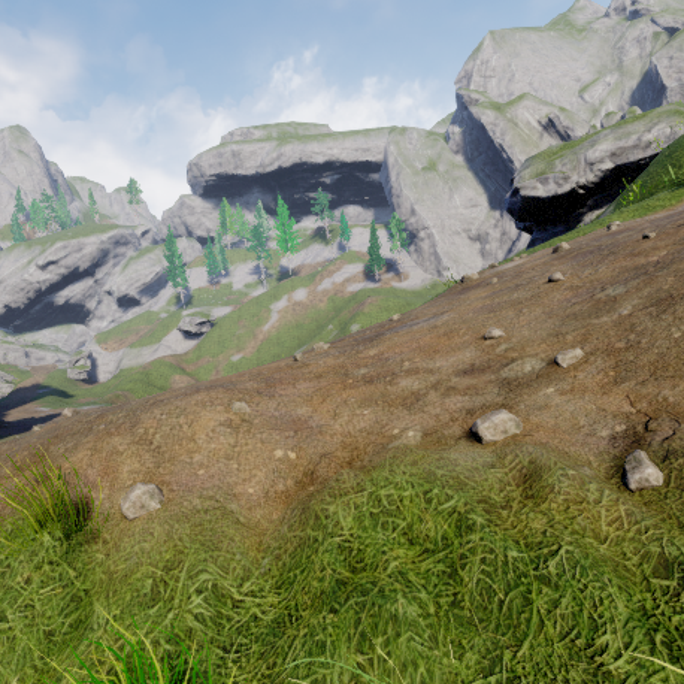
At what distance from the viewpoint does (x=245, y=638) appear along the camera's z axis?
2.74m

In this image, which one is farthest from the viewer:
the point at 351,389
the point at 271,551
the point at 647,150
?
the point at 647,150

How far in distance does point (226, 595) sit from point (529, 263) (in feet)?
28.2

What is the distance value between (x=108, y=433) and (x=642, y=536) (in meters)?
4.17

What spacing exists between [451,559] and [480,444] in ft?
3.54

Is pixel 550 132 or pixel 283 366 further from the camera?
pixel 550 132

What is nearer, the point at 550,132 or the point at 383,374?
the point at 383,374

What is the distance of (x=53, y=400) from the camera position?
186ft

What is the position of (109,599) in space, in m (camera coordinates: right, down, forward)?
(-1.50, 1.67, 2.93)

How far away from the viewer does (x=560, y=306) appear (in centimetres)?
568

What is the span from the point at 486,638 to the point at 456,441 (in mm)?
1627

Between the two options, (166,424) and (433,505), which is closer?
(433,505)

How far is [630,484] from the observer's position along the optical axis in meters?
2.80

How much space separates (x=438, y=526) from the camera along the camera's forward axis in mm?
2861

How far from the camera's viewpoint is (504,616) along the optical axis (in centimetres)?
232

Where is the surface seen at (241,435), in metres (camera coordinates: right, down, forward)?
(-0.93, 0.86, 4.26)

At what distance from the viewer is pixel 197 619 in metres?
2.84

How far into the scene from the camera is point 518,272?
9.03 m

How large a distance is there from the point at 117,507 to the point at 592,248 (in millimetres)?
7969

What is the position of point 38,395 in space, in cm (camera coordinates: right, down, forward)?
(-4245, 749, 6298)

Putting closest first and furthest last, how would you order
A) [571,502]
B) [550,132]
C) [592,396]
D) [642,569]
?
[642,569], [571,502], [592,396], [550,132]

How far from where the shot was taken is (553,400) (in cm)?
385

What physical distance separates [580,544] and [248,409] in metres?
3.04
